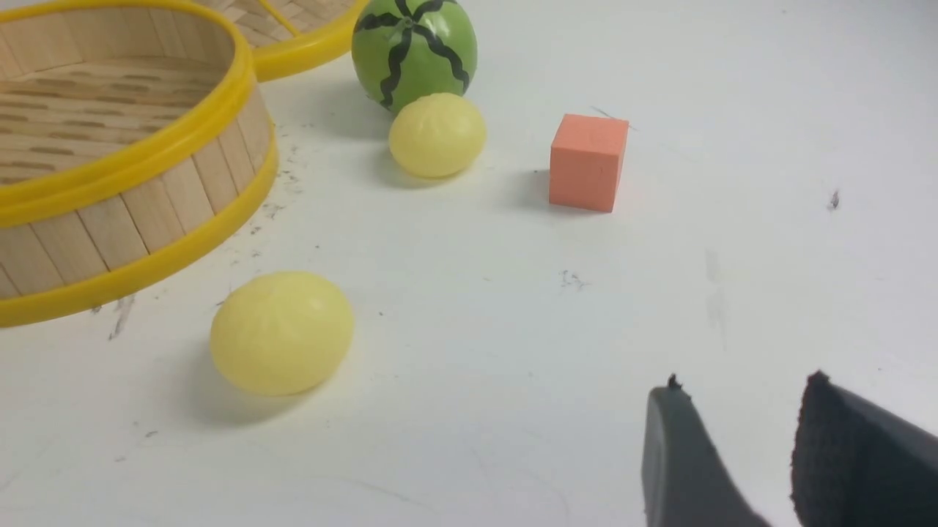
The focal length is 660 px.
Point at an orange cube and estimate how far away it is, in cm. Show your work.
Pixel: (588, 147)
Edge pixels: (578, 207), (593, 116)
Size in pixels = sqrt((593 - 578)**2 + (207 - 116)**2) = 92 px
Actual size ~ 4.6 cm
Distance from the camera = focal length * actual size / size in pixels = 660 * 4.6 / 92 = 33.0 cm
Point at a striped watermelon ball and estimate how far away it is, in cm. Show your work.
Pixel: (415, 35)
Edge pixels: (352, 56), (476, 56)
Size in pixels = 476 - 352 = 124 px
Actual size ~ 7.2 cm
Distance from the camera = focal length * actual size / size in pixels = 660 * 7.2 / 124 = 38.3 cm
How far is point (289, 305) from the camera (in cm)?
25.4
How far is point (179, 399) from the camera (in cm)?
27.1
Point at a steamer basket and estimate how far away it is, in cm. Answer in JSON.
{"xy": [138, 148], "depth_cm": 28.8}
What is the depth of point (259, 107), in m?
0.353
